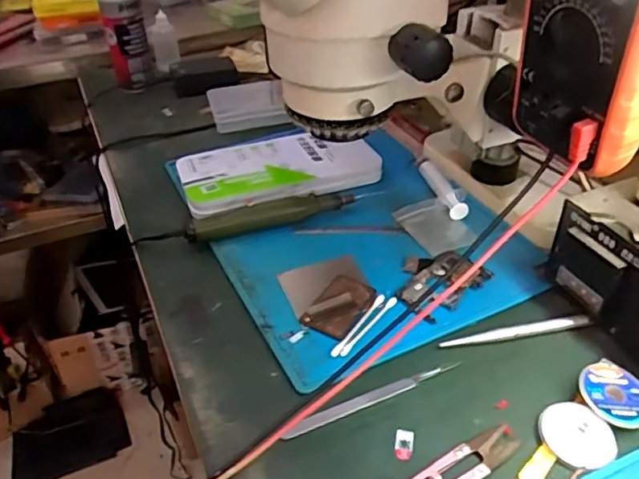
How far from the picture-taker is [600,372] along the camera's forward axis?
1.244 feet

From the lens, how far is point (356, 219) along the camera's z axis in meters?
0.538

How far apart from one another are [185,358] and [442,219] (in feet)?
0.849

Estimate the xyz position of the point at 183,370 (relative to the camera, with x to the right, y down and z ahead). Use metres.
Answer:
(-0.095, 0.092, 0.405)

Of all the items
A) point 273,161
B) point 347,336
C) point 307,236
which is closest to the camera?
point 347,336

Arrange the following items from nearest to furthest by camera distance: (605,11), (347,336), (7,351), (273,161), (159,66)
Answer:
(605,11)
(347,336)
(273,161)
(159,66)
(7,351)

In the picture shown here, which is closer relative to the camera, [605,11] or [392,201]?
[605,11]

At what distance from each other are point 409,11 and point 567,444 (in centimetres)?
28.5

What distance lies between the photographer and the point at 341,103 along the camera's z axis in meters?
0.409

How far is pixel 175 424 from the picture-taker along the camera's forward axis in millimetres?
1074

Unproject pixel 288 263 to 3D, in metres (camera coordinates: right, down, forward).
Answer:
(-0.026, 0.020, 0.488)

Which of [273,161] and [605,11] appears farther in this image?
[273,161]

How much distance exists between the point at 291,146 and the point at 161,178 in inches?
5.38

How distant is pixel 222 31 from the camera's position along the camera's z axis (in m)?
0.863

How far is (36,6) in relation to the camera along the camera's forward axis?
0.841m

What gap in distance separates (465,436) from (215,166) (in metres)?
0.349

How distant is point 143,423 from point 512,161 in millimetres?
987

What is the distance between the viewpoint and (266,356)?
412mm

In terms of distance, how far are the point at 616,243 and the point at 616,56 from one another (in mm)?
133

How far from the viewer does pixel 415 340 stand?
424mm

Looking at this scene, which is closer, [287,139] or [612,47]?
[612,47]

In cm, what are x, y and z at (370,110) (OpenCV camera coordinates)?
(3.6, -9.2, 41.2)

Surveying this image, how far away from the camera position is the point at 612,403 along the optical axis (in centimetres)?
36.4
